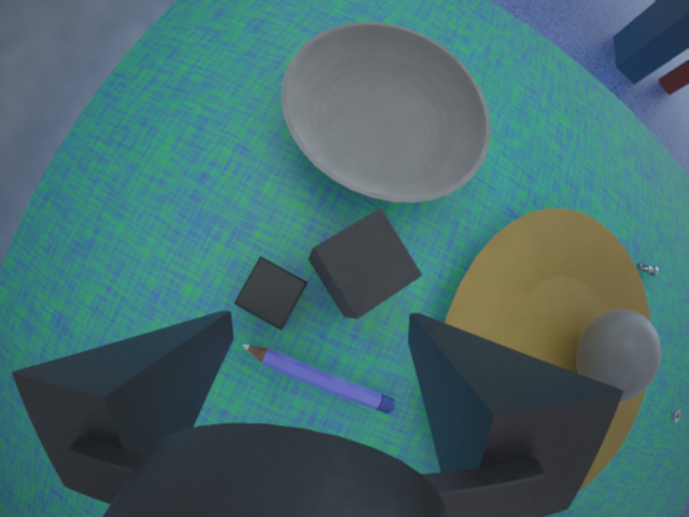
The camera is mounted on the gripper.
Compute the depth of the nut seen at column 675, row 415 in camera coordinates. [centimetres] Use a full sentence. Seen from the camera, the nut seen at column 675, row 415 lies at a depth of 23.0 centimetres.
How far back from the lens is the bolt seen at column 648, row 269? [centimetres] Use a full sentence. The camera sees the bolt seen at column 648, row 269 at a depth of 24.0 centimetres.
Camera-to-bowl seen at column 385, row 112 range? [centimetres] Use a full sentence. The distance between the lens and the bowl seen at column 385, row 112 is 21.6 centimetres.
The block seen at column 364, row 265 — depth? [centimetres] Use a full sentence. The distance from the camera to the block seen at column 364, row 265 comes out to 16.4 centimetres.
